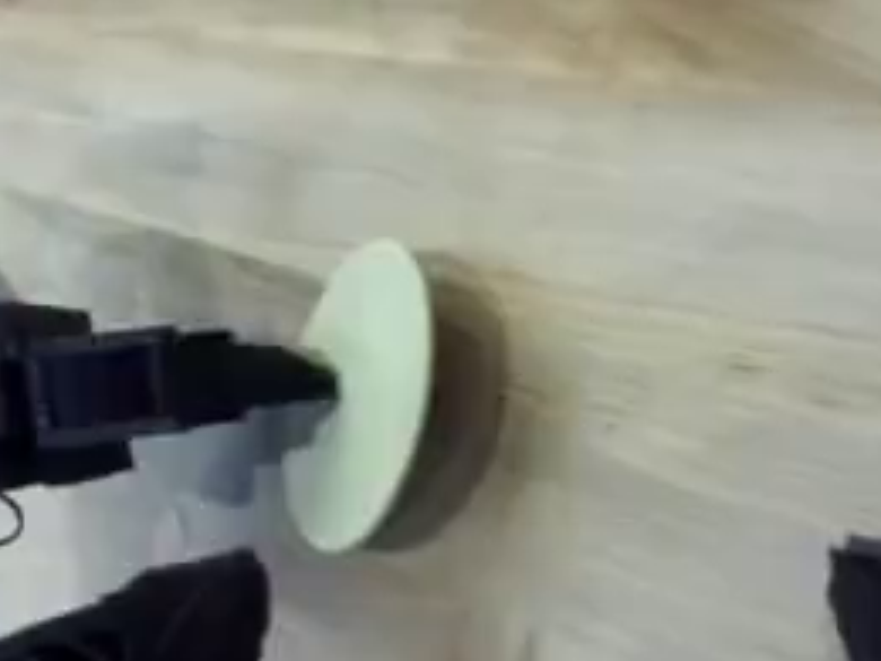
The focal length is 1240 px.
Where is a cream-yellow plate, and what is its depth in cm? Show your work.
Pixel: (371, 327)
Endpoints: (343, 549), (379, 243)
Span in pixels = sqrt((379 - 343)**2 + (549 - 243)**2) = 308 px
Actual span ~ 11.4 cm
Depth = focal length * actual span / span in pixels = 1240 * 11.4 / 308 = 45.9 cm
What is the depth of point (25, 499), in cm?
62.5
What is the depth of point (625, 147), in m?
0.415
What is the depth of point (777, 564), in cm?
35.6
